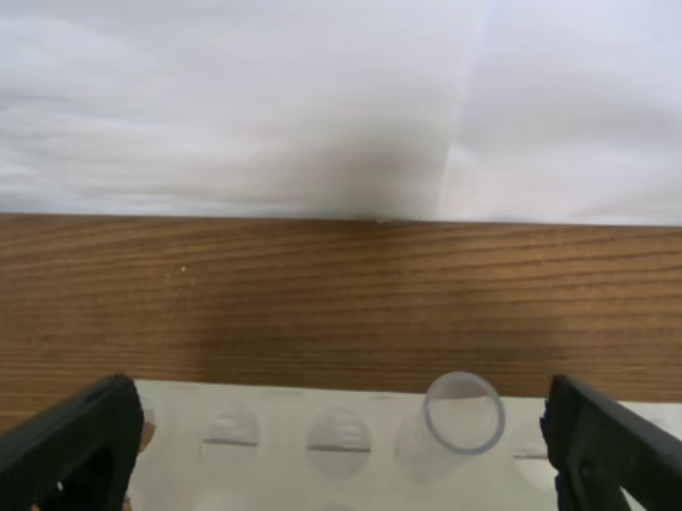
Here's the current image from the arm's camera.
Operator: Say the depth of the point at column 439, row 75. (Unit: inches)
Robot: 8.0 in
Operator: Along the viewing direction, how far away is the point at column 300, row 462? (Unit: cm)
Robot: 20.8 cm
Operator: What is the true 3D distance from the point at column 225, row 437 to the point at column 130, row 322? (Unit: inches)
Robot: 3.6 in
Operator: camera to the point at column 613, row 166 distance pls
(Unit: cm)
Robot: 24.0 cm
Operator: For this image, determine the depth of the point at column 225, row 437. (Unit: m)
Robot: 0.217 m
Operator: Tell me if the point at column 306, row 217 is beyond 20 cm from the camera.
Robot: yes
